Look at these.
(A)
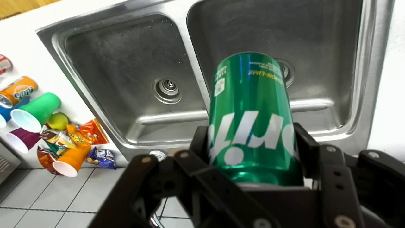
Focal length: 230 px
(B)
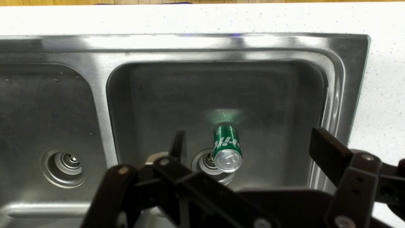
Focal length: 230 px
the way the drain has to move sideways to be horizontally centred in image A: left.
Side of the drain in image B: left.
